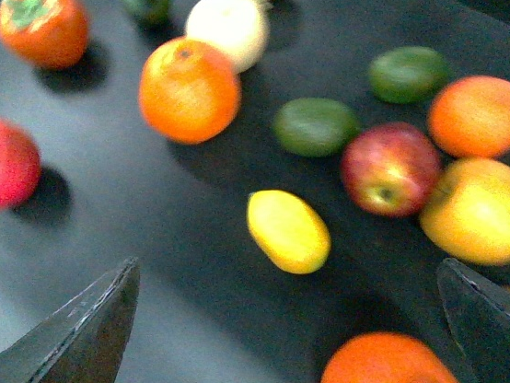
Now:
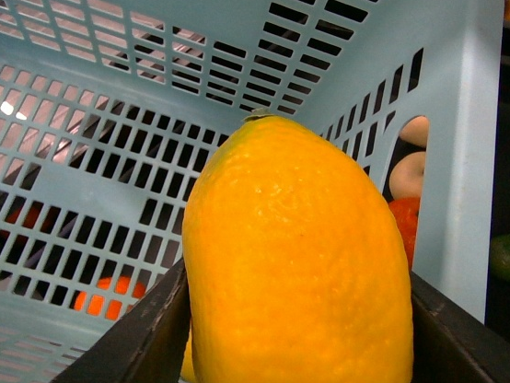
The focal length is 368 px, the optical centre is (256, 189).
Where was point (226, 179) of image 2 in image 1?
moved
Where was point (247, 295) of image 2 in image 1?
moved
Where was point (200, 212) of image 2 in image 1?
moved
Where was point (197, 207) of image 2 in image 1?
moved
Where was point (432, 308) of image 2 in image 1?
on the gripper
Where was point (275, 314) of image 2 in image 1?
moved
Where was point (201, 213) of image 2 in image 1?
moved
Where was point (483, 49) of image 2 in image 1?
out of view
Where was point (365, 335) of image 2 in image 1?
moved
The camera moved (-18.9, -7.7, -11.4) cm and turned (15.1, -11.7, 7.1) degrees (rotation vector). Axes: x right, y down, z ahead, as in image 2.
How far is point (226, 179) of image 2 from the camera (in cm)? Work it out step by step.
Same point in image 1: it moved, so can't triangulate
Depth ≈ 7.7 cm
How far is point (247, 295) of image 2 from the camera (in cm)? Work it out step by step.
Same point in image 1: it moved, so can't triangulate
Depth ≈ 6.8 cm
